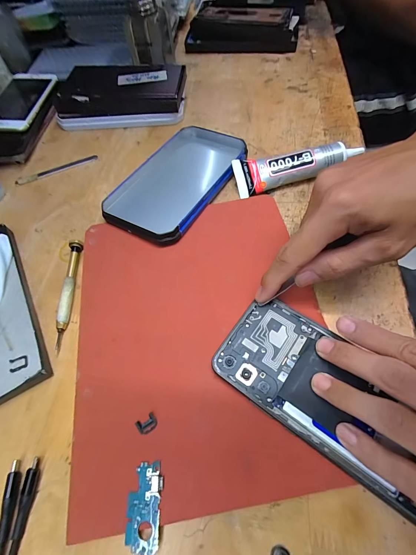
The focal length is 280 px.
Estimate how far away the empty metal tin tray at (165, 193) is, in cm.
31.5
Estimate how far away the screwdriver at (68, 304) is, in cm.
25.3
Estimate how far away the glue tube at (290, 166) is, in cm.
30.8
